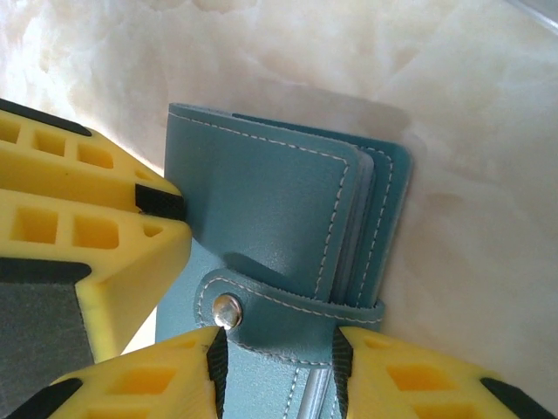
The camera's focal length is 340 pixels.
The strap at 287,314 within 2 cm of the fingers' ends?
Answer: Yes
